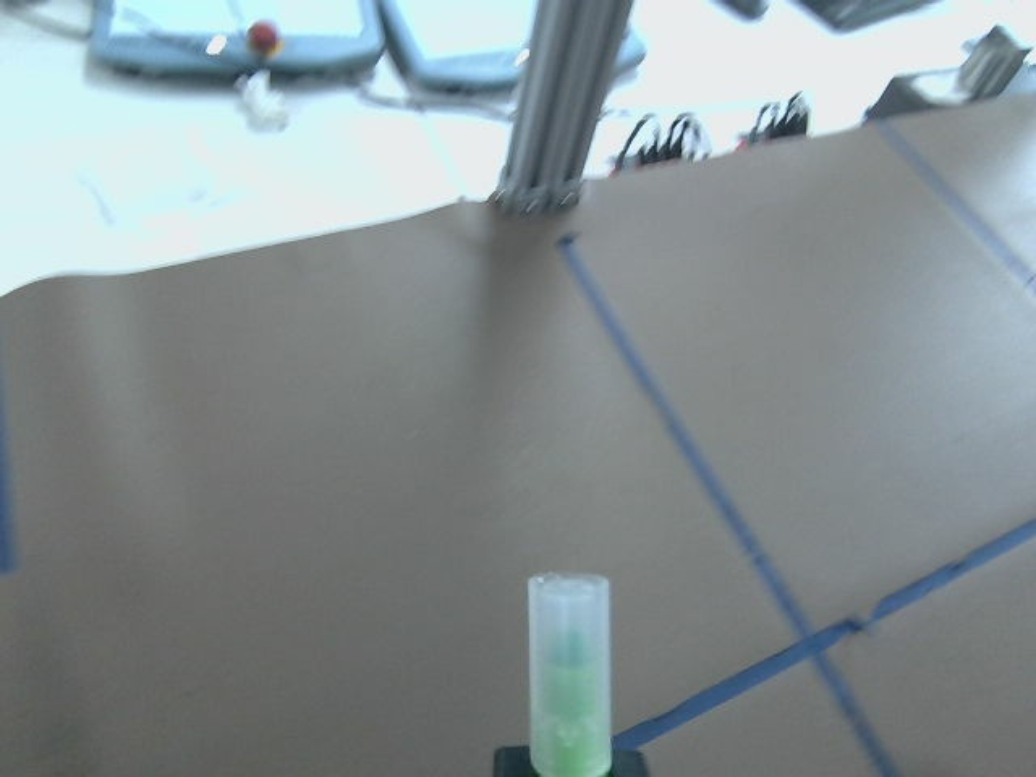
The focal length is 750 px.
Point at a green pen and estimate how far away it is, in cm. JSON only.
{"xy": [570, 632], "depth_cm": 14.7}
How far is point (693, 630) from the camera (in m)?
0.420
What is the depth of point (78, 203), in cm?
64.8
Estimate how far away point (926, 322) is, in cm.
58.4
